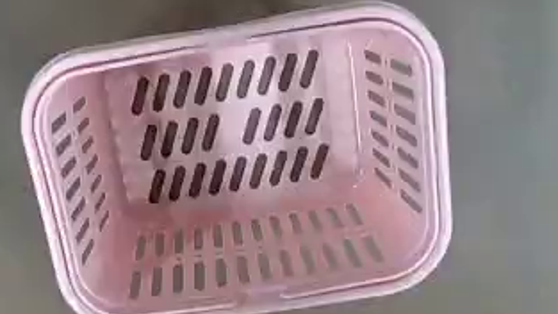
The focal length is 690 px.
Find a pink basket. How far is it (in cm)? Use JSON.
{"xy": [248, 168], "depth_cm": 61.3}
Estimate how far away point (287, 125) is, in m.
0.601
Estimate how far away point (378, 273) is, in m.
0.484
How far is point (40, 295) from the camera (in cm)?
65.5
